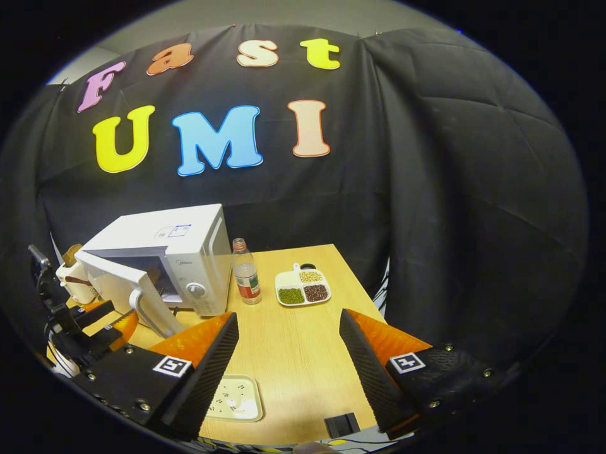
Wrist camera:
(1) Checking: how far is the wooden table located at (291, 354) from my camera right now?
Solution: Maybe 380 millimetres.
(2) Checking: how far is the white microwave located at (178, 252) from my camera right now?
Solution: Maybe 353 millimetres.
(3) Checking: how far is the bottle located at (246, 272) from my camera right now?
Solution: Maybe 490 millimetres.
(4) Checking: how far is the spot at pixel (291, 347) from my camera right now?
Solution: Maybe 400 millimetres.
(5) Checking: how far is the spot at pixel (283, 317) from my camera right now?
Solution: Maybe 496 millimetres.
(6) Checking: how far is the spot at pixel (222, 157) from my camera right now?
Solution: Maybe 724 millimetres.
